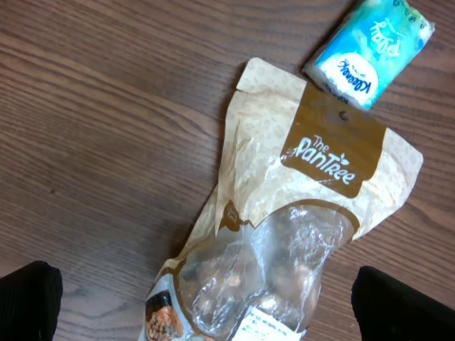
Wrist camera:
Query: Is the mint-green packet near (381, 37) right of the gripper or left of it?
A: left
B: right
Result: B: right
Query: What's the forward offset of the label near (332, 147) from the fingertips along the tool axis?
A: 0.120 meters
B: 0.197 meters
C: 0.073 meters
D: 0.323 meters
Result: A: 0.120 meters
Query: What's the sideways correction so the jaws line up with the label near (332, 147)?
A: right: 0.086 meters
B: left: 0.086 meters
Result: A: right: 0.086 meters
